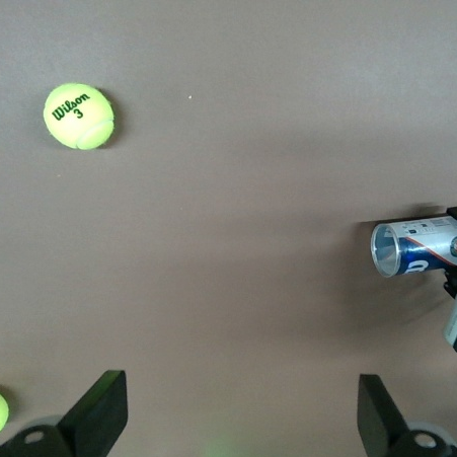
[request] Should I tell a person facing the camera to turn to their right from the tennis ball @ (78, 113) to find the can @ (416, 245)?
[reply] No
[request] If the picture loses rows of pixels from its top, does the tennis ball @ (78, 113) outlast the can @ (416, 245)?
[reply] No
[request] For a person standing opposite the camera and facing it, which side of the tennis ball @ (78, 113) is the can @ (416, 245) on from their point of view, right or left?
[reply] Left
